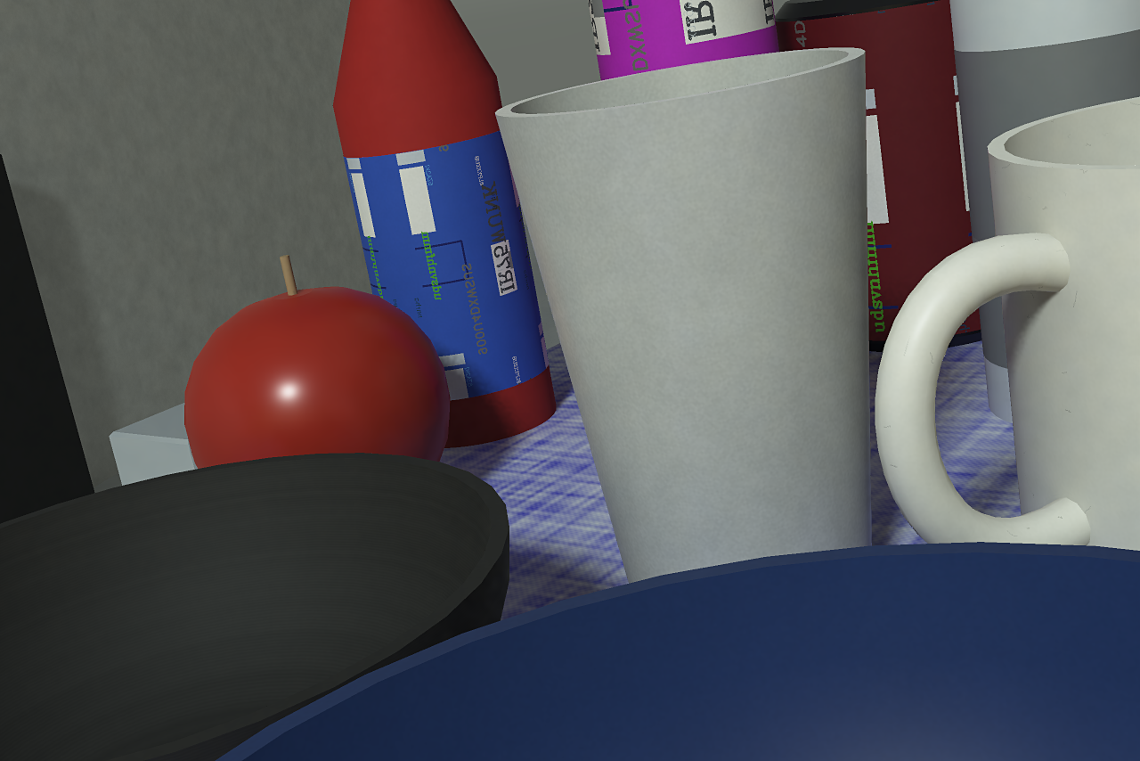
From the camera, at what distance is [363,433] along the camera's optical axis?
355mm

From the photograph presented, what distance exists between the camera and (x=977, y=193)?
0.369 m

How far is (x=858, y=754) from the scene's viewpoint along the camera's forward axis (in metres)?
0.175

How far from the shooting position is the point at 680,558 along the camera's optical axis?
0.281 m

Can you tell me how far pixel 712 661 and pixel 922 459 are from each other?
0.265 ft

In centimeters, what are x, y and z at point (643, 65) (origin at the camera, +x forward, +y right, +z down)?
(40.9, 2.1, -8.9)

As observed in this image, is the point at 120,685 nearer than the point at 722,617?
No

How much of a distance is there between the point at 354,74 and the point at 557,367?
0.447ft

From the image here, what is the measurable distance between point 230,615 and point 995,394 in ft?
0.676

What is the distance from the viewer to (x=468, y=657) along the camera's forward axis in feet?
0.554

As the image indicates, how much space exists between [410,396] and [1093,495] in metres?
0.171

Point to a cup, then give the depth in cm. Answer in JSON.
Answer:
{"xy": [712, 298], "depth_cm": 25.7}

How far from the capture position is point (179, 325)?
4.012m

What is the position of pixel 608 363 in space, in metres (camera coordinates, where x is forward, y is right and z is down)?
(0.271, 0.007, -0.003)

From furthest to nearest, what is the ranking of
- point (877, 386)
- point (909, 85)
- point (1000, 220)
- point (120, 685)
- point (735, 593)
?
point (909, 85) > point (120, 685) > point (1000, 220) > point (877, 386) > point (735, 593)

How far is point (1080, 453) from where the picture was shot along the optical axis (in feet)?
0.839

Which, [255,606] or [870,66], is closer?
[255,606]

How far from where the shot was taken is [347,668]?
0.656 feet
